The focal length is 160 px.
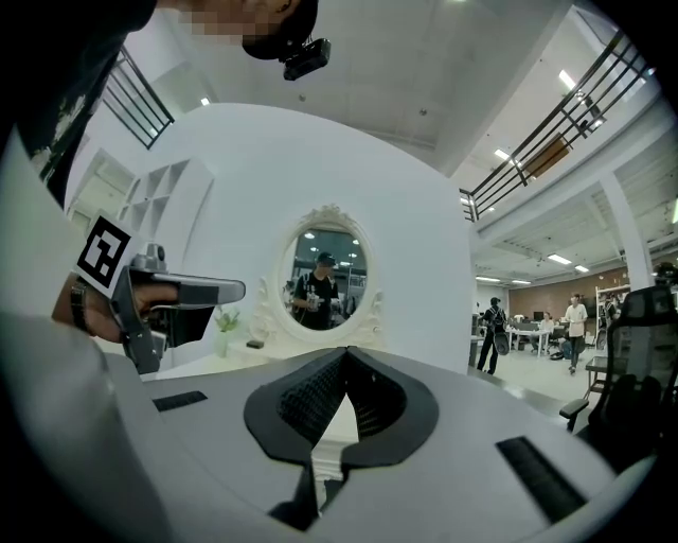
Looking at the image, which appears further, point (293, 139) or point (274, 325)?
point (293, 139)

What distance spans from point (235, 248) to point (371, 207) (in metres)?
0.809

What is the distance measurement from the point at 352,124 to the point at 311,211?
196.80 inches

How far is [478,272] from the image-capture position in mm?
3576

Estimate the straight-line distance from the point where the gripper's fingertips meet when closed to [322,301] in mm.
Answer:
680

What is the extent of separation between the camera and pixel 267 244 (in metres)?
0.811

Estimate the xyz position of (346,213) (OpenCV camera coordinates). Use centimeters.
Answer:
(2.3, -29.5, 80.8)

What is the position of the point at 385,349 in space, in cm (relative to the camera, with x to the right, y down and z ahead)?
(20.4, 38.0, 70.9)

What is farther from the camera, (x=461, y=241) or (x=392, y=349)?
(x=461, y=241)

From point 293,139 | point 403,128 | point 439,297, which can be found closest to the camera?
point 439,297

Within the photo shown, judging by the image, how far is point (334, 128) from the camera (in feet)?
3.446

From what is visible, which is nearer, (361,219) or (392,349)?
(392,349)

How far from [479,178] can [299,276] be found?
5.631 meters

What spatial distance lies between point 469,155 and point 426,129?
137.1 centimetres

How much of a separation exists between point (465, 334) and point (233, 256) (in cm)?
138.3

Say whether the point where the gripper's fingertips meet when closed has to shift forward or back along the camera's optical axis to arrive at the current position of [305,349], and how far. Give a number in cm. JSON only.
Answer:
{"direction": "forward", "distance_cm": 57.5}

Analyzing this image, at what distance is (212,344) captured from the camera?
68.5cm

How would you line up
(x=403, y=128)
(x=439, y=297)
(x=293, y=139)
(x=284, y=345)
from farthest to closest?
1. (x=403, y=128)
2. (x=293, y=139)
3. (x=439, y=297)
4. (x=284, y=345)

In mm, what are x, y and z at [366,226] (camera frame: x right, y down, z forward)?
(128, -237, 844)

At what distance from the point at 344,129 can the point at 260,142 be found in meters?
0.692

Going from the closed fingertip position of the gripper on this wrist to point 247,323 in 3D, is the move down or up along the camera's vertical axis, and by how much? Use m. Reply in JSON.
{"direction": "down", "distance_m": 0.211}

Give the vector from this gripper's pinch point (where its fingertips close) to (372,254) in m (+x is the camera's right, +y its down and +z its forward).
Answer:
(0.157, -0.135, 0.684)

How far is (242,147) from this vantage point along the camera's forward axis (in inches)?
39.11

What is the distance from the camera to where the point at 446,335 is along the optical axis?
734 millimetres

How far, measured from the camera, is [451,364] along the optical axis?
69.9 centimetres

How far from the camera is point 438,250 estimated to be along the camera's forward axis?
837 mm

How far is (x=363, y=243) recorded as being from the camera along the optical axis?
80.1cm
